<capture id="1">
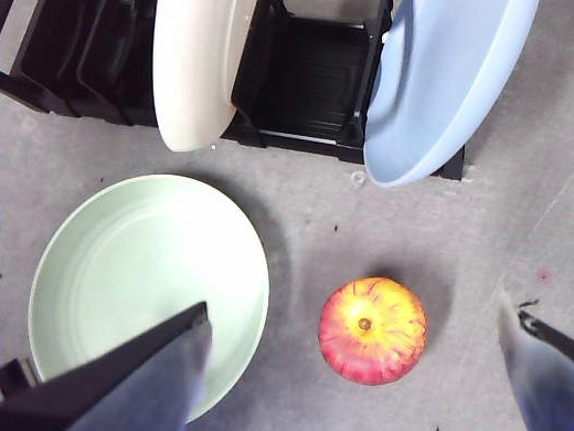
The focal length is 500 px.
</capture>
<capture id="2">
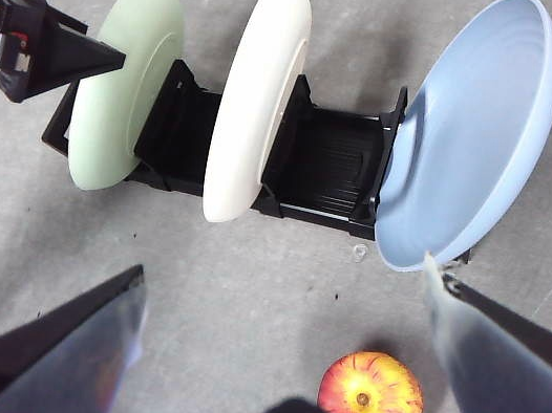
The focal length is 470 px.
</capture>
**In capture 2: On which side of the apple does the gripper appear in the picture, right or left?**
left

